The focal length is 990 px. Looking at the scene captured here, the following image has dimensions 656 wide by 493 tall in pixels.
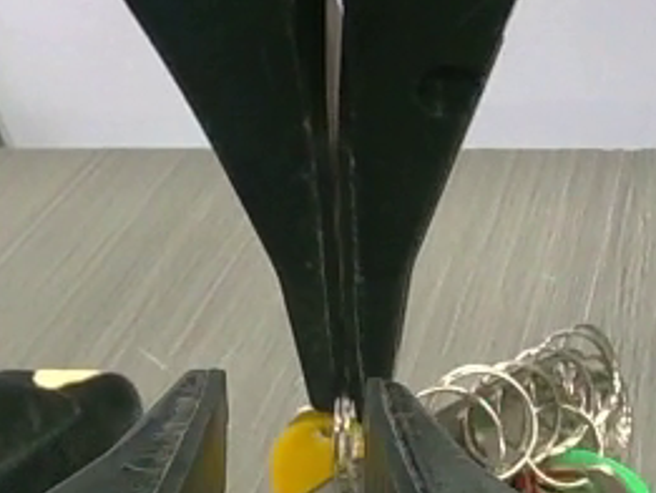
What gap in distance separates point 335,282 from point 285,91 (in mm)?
40

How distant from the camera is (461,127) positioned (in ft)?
0.43

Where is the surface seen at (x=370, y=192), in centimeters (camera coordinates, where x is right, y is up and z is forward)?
(0.6, 0.8, 14.0)

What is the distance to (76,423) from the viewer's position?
446 millimetres

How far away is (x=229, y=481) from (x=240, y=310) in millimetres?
136

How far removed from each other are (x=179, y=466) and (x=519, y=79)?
64.9 cm

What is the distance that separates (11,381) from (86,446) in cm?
4.6

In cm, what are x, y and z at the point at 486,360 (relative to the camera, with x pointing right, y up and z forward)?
(8.1, -5.9, 50.7)

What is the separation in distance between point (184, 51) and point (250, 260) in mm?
511

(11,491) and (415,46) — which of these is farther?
(11,491)

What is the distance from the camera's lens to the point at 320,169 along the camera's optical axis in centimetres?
13.9

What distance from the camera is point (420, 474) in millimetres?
100

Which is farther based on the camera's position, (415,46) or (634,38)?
(634,38)

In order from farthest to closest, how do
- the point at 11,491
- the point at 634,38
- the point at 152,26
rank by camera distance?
the point at 634,38, the point at 11,491, the point at 152,26

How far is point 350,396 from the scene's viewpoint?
17.5cm

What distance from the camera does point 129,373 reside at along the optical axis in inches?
21.85

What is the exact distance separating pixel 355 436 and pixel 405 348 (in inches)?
13.84

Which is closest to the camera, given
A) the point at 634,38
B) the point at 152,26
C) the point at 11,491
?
the point at 152,26

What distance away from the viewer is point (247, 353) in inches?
21.67

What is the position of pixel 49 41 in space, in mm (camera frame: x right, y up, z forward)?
(-236, 173, 832)

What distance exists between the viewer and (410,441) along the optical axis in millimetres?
111

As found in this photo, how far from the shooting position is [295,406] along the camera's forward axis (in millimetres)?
507
